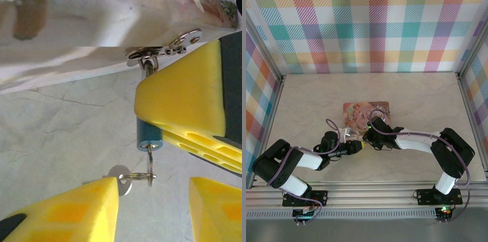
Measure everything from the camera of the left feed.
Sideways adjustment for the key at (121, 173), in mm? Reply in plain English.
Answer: To be in line with the key at (121, 173), the fingertips should slide 21 mm left.
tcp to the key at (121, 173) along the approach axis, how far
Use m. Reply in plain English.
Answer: Measured along the approach axis, the fingertips are short of the key at (121, 173) by 0.046 m.
